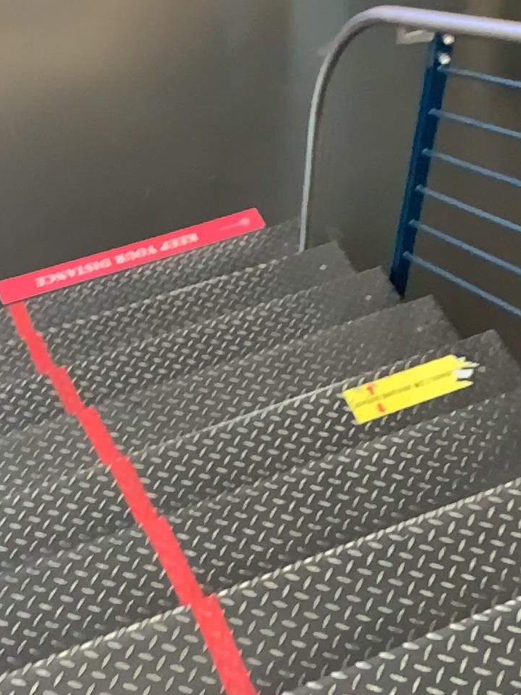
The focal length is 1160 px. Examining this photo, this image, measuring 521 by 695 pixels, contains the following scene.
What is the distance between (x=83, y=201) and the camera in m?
4.43

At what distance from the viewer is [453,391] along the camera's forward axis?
110 inches

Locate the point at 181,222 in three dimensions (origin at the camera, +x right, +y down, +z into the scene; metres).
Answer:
(-0.29, -0.46, 4.37)

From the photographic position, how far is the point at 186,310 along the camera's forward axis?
3.60 meters

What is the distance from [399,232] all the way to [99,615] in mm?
2394

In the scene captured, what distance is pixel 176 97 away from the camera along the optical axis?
481cm

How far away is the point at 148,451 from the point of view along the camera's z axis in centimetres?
276

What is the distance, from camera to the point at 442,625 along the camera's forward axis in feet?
6.44

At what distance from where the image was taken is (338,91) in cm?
466

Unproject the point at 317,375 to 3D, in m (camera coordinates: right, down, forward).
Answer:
(0.15, 0.07, 3.05)

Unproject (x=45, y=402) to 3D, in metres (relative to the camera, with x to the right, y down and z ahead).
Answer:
(-0.58, 0.15, 3.16)

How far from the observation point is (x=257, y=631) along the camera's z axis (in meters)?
2.05

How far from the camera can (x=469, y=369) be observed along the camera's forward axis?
9.46ft
